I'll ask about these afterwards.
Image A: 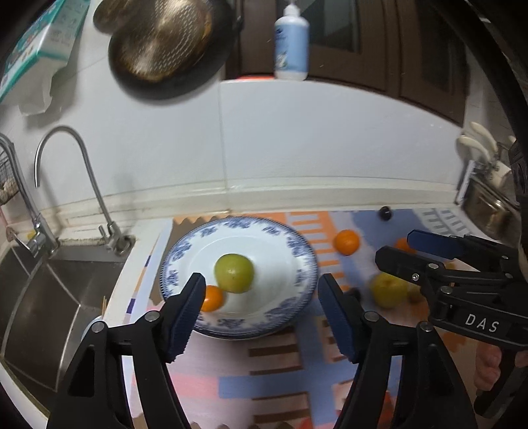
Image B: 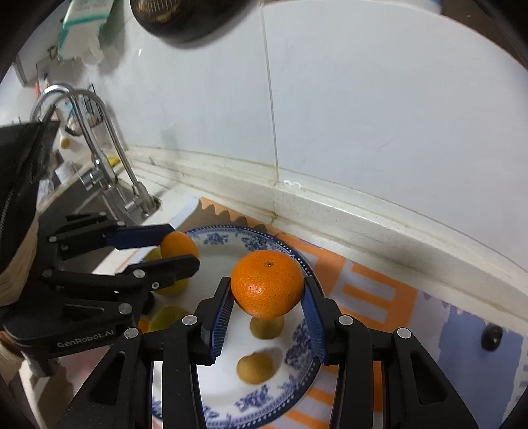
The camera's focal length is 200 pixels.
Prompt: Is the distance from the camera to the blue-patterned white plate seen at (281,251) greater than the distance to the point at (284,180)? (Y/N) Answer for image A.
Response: N

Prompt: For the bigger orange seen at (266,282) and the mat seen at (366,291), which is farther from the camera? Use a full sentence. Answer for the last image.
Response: Out of the bigger orange seen at (266,282) and the mat seen at (366,291), the one further from the camera is the mat.

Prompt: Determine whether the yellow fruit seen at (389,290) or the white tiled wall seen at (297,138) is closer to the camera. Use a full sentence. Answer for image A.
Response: The yellow fruit seen at (389,290) and the white tiled wall seen at (297,138) differ in depth, and the closer of them is the yellow fruit.

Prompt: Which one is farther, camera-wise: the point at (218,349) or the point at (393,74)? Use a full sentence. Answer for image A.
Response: As for the point at (218,349) and the point at (393,74), the farther away is the point at (393,74).

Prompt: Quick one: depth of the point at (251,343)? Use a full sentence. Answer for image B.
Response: The z-distance from the camera to the point at (251,343) is 14.8 centimeters.

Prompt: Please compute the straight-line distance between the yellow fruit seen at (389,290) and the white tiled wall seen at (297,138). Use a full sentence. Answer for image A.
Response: The distance separating the yellow fruit seen at (389,290) and the white tiled wall seen at (297,138) is roughly 28.5 centimeters.

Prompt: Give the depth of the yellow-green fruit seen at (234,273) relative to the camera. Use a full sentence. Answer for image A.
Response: Seen from the camera, the yellow-green fruit seen at (234,273) lies at a depth of 22.2 centimeters.

